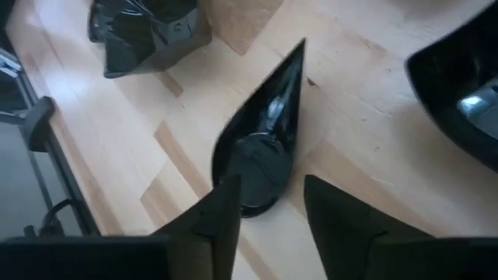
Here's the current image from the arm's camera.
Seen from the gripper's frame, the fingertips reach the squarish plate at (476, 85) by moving 74 mm to the right, 43 mm up and 1 mm back.
